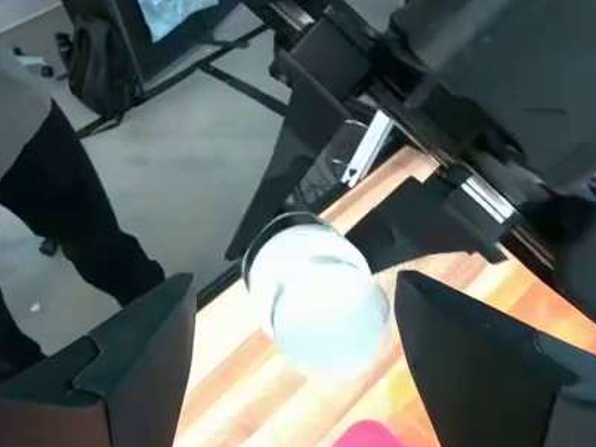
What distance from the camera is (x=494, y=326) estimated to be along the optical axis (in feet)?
0.265

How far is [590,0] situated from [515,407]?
7.2cm

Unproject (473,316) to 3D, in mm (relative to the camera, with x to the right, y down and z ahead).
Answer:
(30, 16, 85)

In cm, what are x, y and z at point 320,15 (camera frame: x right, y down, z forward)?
(0.7, -6.8, 15.8)

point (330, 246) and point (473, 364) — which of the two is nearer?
point (473, 364)

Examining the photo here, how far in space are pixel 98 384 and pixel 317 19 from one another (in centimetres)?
13.6

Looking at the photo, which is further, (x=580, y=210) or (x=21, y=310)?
(x=21, y=310)

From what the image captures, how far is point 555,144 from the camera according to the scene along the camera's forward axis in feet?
0.332

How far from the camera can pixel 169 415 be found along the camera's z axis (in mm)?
84

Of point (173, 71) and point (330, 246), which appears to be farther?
point (173, 71)

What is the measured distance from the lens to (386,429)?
373mm

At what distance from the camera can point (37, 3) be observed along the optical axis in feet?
9.596

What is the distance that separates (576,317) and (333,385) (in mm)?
248

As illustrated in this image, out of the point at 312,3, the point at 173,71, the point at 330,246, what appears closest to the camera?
the point at 330,246

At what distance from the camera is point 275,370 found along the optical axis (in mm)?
477

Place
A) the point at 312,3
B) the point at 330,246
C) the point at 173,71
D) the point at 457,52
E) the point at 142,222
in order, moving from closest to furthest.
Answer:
the point at 457,52 → the point at 330,246 → the point at 312,3 → the point at 142,222 → the point at 173,71

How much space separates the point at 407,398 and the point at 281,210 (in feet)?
1.118

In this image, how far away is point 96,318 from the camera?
1492mm

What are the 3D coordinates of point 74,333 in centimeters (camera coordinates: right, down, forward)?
(-70.3, 34.7, 146.1)

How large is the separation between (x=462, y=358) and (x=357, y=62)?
0.099 m

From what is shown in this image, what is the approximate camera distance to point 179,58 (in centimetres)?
253.0

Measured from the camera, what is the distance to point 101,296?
1.545m

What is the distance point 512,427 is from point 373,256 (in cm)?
10.3
